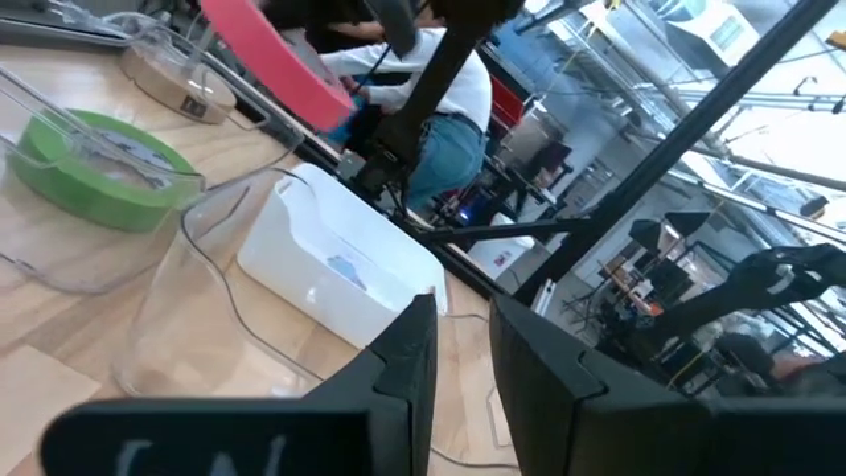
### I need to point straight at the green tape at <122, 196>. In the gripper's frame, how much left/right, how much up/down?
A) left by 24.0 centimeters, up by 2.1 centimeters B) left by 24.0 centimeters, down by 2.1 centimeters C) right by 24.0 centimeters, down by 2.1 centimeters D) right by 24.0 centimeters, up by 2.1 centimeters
B

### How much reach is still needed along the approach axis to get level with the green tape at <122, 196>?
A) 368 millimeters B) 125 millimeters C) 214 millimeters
C

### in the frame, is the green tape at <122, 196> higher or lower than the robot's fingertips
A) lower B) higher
B

